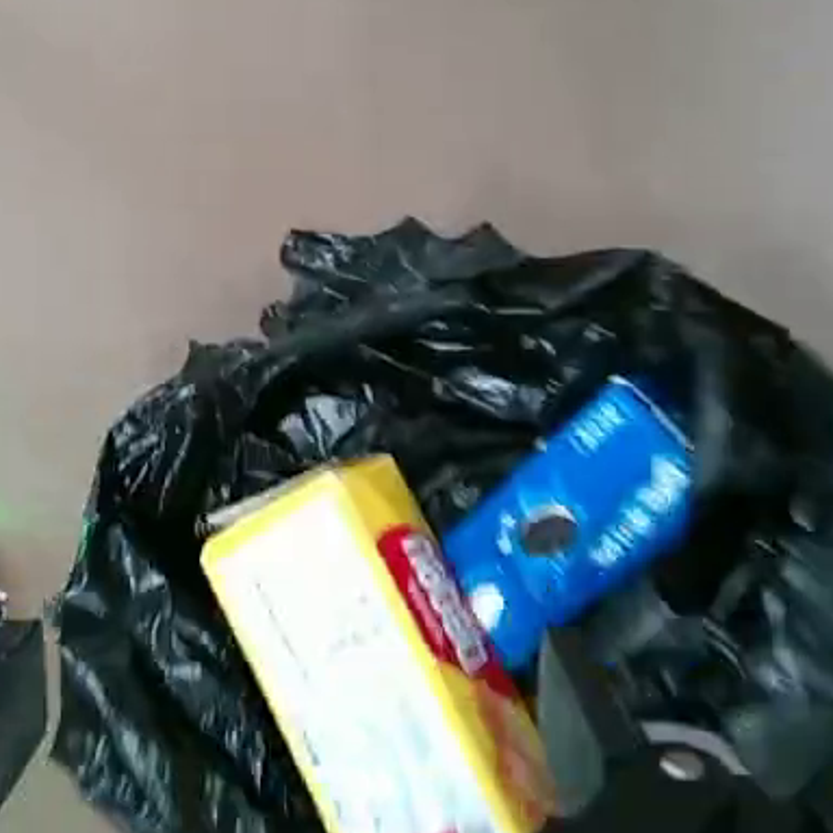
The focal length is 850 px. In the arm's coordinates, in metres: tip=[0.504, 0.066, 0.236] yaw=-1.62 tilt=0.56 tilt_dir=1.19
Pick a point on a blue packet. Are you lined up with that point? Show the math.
Blue packet: at (578, 513)
Going straight down, the gripper lands at: (574, 519)
Error right in the image ≈ 0.002 m
Error up in the image ≈ 0.003 m
Image right, in the arm's axes = (cos(yaw), sin(yaw)) = (cos(-1.62), sin(-1.62)) = (-0.049, -0.999)
Image up, in the arm's axes = (-sin(yaw), cos(yaw)) = (0.999, -0.049)
Move = error right × image right + error up × image up = 0.002 × (-0.049, -0.999) + 0.003 × (0.999, -0.049) = (0.003, -0.002) m
New position = tip + move = (0.504, 0.066) + (0.003, -0.002) = (0.507, 0.064) m
Distance to move = √(0.003² + (-0.002)²) = 0.004 m
Lined up (within 0.02 m)? 0.004 < 0.02, so yes
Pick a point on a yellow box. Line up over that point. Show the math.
Yellow box: at (369, 673)
Going straight down, the gripper lands at: (574, 519)
Error right in the image ≈ -0.072 m
Error up in the image ≈ -0.061 m
Image right, in the arm's axes = (cos(yaw), sin(yaw)) = (cos(-1.62), sin(-1.62)) = (-0.049, -0.999)
Image up, in the arm's axes = (-sin(yaw), cos(yaw)) = (0.999, -0.049)
Move = error right × image right + error up × image up = -0.072 × (-0.049, -0.999) + (-0.061) × (0.999, -0.049) = (-0.057, 0.075) m
New position = tip + move = (0.504, 0.066) + (-0.057, 0.075) = (0.447, 0.141) m
Distance to move = √((-0.057)² + 0.075²) = 0.094 m
Lined up before moving (within 0.02 m)? 0.094 ≥ 0.02, so no
